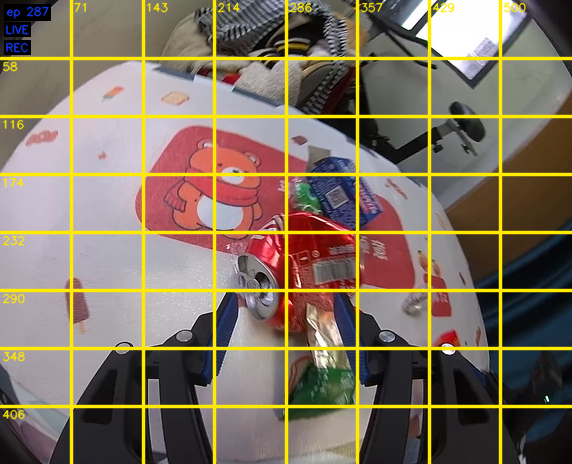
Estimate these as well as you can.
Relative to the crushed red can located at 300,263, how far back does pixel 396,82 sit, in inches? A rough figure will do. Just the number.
29
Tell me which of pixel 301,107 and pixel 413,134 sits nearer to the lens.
pixel 301,107
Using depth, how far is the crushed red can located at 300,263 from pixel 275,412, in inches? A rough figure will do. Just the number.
5
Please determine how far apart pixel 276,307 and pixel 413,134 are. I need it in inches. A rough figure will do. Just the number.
49
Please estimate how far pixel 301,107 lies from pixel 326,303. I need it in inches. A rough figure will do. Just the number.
23
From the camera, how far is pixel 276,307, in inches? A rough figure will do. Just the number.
5
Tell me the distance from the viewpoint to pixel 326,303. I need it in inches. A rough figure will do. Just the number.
7
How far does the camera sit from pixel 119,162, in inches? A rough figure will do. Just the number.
7
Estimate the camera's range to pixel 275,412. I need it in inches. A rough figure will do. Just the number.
5
